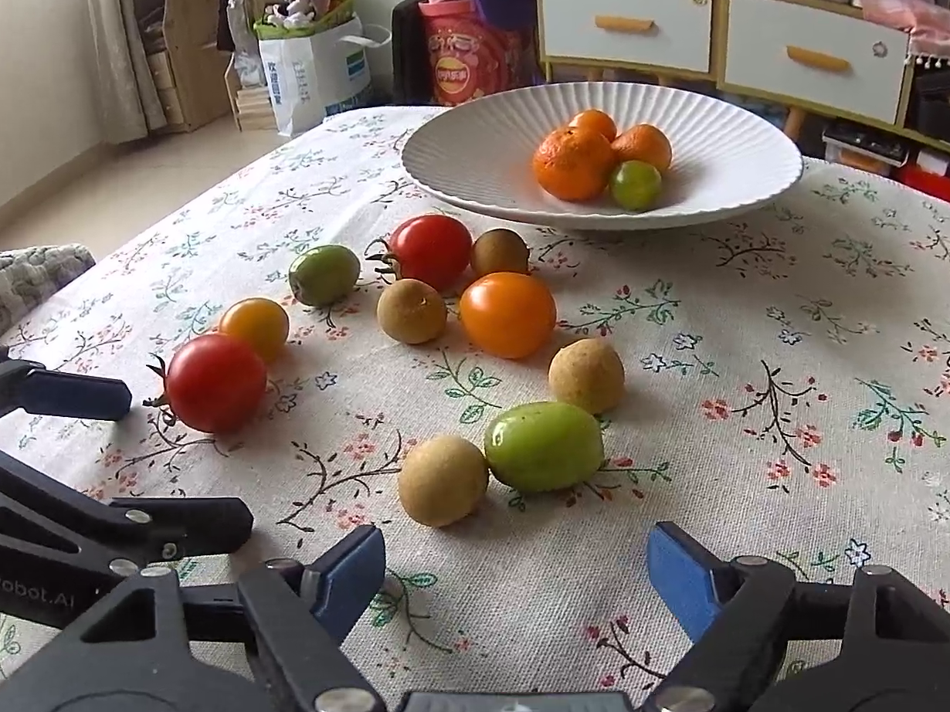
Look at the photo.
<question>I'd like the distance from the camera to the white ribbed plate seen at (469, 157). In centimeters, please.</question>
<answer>About 30.6 cm.</answer>
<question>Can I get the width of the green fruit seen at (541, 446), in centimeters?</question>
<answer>3.4 cm or so.</answer>
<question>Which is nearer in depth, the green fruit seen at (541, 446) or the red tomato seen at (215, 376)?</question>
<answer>Looks like the green fruit.</answer>
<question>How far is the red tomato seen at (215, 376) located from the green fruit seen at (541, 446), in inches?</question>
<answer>Looks like 4.7 in.</answer>
